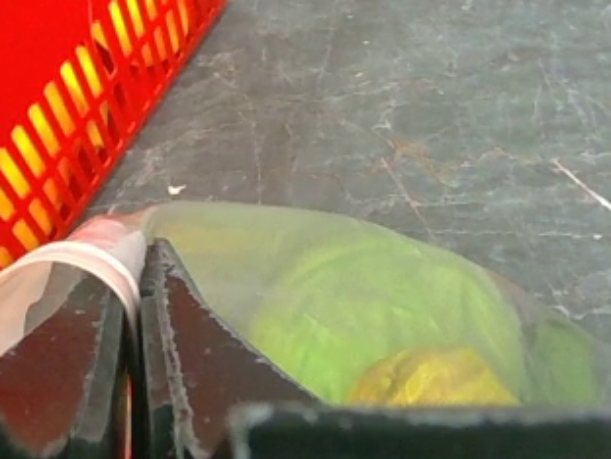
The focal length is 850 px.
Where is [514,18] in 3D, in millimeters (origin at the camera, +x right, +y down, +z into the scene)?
(124, -129, 538)

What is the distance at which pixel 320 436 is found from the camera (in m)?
0.036

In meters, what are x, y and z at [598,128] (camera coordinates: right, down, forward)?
(0.153, -0.055, 0.487)

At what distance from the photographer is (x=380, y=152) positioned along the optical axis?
498 millimetres

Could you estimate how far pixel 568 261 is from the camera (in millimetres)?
447

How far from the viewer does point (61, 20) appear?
39.8 cm

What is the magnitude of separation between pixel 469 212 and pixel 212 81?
18.5cm

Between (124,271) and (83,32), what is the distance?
32.7 cm

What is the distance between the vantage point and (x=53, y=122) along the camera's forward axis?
422 millimetres

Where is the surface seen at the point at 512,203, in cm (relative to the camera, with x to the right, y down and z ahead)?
(10.5, -1.5, 46.9)

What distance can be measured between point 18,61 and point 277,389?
333 millimetres

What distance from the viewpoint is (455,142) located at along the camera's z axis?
0.494m

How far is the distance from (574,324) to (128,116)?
0.263 meters

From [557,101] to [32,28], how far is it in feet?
0.958

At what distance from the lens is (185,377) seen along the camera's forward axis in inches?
3.42

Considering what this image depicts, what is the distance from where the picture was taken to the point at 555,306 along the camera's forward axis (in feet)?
1.429

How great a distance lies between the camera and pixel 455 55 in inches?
20.79

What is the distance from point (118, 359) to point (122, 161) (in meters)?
0.433
